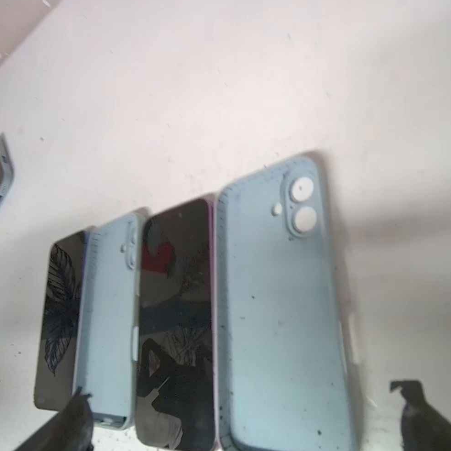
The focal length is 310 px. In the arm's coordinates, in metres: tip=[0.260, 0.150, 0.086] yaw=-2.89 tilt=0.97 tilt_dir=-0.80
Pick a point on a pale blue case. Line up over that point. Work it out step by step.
Pale blue case: pixel (109, 299)
Going straight down, the gripper lands at: (328, 387)
Offset right in the image ≈ -0.185 m
Offset up in the image ≈ 0.054 m
Image right, in the arm's axes = (cos(yaw), sin(yaw)) = (cos(-2.89), sin(-2.89)) = (-0.969, -0.249)
Image up, in the arm's axes = (-sin(yaw), cos(yaw)) = (0.249, -0.969)
Move = offset right · image right + offset up · image up = -0.185 · (-0.969, -0.249) + 0.054 · (0.249, -0.969) = (0.193, -0.006) m
New position = tip + move = (0.260, 0.150) + (0.193, -0.006) = (0.453, 0.144) m
Distance to move = √(0.193² + (-0.006)²) = 0.193 m
Already lined up (within 0.02 m)? 0.193 ≥ 0.02, so no
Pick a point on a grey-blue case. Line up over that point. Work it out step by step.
Grey-blue case: pixel (286, 430)
Going straight down, the gripper lands at: (328, 387)
Offset right in the image ≈ -0.025 m
Offset up in the image ≈ -0.020 m
Image right, in the arm's axes = (cos(yaw), sin(yaw)) = (cos(-2.89), sin(-2.89)) = (-0.969, -0.249)
Image up, in the arm's axes = (-sin(yaw), cos(yaw)) = (0.249, -0.969)
Move = offset right · image right + offset up · image up = -0.025 · (-0.969, -0.249) + (-0.020) · (0.249, -0.969) = (0.019, 0.026) m
New position = tip + move = (0.260, 0.150) + (0.019, 0.026) = (0.279, 0.176) m
Distance to move = √(0.019² + 0.026²) = 0.032 m
Already lined up (within 0.02 m)? 0.032 ≥ 0.02, so no
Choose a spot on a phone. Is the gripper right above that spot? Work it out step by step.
Phone: pixel (176, 346)
Going straight down, the gripper lands at: (328, 387)
Offset right in the image ≈ -0.099 m
Offset up in the image ≈ 0.018 m
Image right, in the arm's axes = (cos(yaw), sin(yaw)) = (cos(-2.89), sin(-2.89)) = (-0.969, -0.249)
Image up, in the arm's axes = (-sin(yaw), cos(yaw)) = (0.249, -0.969)
Move = offset right · image right + offset up · image up = -0.099 · (-0.969, -0.249) + 0.018 · (0.249, -0.969) = (0.100, 0.007) m
New position = tip + move = (0.260, 0.150) + (0.100, 0.007) = (0.360, 0.157) m
Distance to move = √(0.100² + 0.007²) = 0.100 m
Lined up (within 0.02 m)? 0.100 ≥ 0.02, so no
